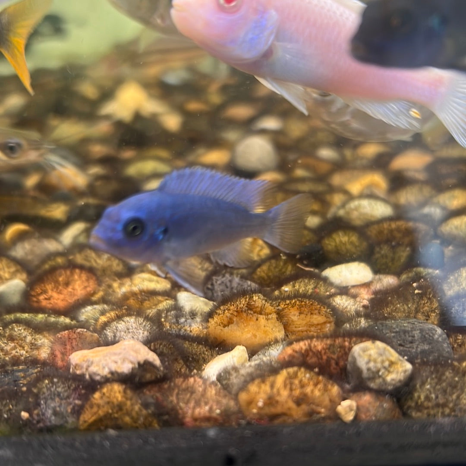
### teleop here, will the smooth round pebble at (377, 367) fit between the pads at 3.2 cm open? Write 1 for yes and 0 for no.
1

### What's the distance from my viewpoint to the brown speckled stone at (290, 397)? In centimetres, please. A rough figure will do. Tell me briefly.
Approximately 15 cm.

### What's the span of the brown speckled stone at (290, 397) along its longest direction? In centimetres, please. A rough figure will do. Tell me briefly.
Estimated 3 cm.

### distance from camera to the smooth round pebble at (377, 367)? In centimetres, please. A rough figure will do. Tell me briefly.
I'd estimate 16 cm.

